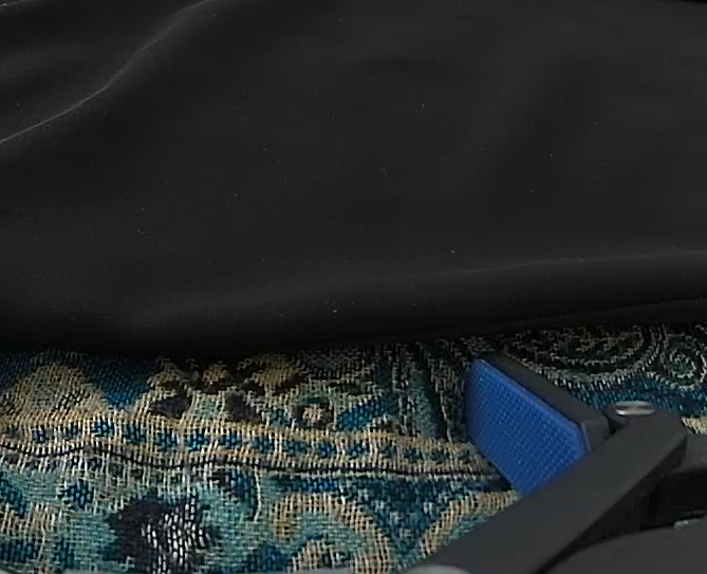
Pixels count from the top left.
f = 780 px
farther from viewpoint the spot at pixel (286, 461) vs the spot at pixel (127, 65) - The spot at pixel (127, 65).
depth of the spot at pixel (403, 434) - 14.9 centimeters.
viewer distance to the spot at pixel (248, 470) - 13.9 centimeters.
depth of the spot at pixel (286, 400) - 15.0 centimeters.
